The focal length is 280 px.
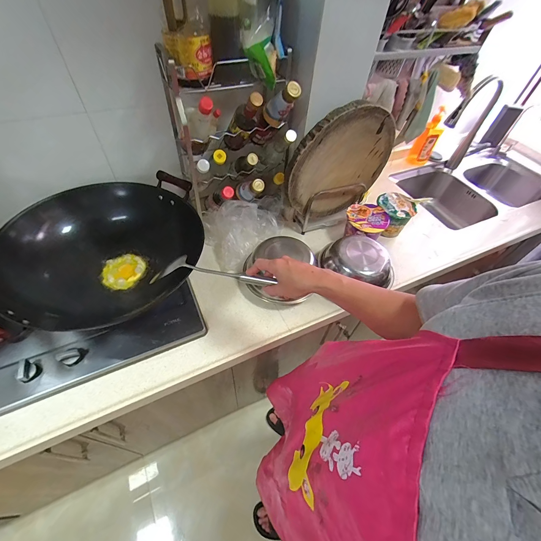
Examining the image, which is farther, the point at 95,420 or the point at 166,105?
the point at 166,105

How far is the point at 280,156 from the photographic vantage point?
2.779ft

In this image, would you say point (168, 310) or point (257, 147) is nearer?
point (168, 310)

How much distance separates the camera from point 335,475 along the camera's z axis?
280 millimetres

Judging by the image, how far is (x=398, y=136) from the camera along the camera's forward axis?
1.089 m

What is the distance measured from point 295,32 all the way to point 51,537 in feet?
6.173

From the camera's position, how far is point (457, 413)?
0.203 m

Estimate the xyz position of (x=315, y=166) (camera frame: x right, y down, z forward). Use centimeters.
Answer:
(13.1, -30.4, 81.2)

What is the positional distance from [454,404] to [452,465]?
0.138 ft

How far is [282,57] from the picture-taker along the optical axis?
70.0cm

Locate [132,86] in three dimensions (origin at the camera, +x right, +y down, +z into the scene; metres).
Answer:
(-0.359, -0.476, 0.720)

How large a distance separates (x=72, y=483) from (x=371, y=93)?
1669 mm

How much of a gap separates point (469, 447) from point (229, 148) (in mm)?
894

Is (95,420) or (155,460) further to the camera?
(155,460)

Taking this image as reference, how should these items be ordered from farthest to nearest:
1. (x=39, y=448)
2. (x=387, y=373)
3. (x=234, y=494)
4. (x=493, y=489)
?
(x=234, y=494), (x=39, y=448), (x=387, y=373), (x=493, y=489)

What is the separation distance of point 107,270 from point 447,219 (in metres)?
1.652

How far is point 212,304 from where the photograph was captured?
79.7 cm

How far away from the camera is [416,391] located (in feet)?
0.789

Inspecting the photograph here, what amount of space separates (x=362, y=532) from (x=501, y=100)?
80.82 inches

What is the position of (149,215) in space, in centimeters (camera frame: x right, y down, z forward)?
(-33.0, -15.1, 76.0)

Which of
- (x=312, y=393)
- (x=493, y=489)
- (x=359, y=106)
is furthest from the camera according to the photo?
(x=359, y=106)

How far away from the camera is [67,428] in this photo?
597 millimetres

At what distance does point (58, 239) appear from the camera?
653 millimetres
